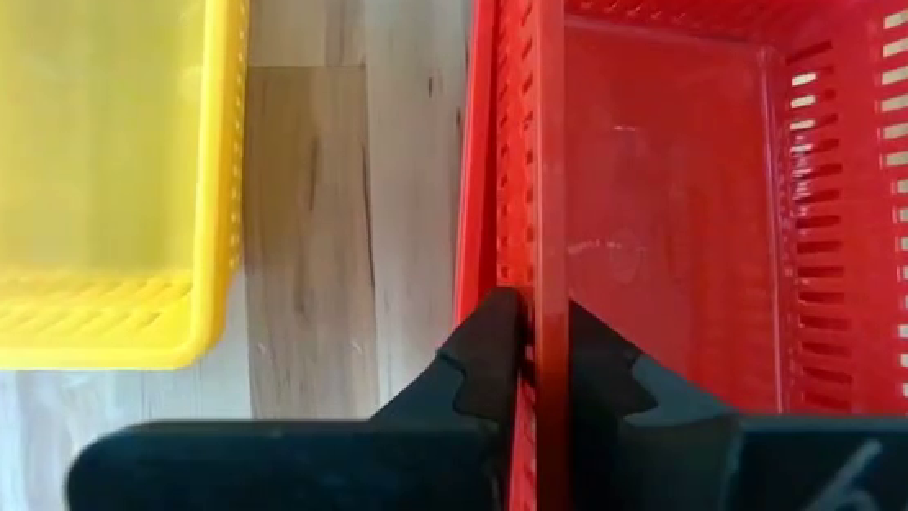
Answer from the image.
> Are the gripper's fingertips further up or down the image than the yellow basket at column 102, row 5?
The gripper's fingertips are further down in the image.
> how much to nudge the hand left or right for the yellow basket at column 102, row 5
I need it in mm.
Lining my fingers up with the yellow basket at column 102, row 5 takes a sideways move of 138 mm left.
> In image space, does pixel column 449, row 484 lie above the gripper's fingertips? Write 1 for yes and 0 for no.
0.
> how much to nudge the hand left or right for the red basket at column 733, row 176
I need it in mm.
Lining my fingers up with the red basket at column 733, row 176 takes a sideways move of 80 mm right.
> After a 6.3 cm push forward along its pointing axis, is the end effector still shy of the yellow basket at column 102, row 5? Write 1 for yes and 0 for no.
1
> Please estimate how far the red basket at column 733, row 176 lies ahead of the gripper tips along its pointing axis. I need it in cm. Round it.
The axial distance from the jaws to the red basket at column 733, row 176 is 9 cm.
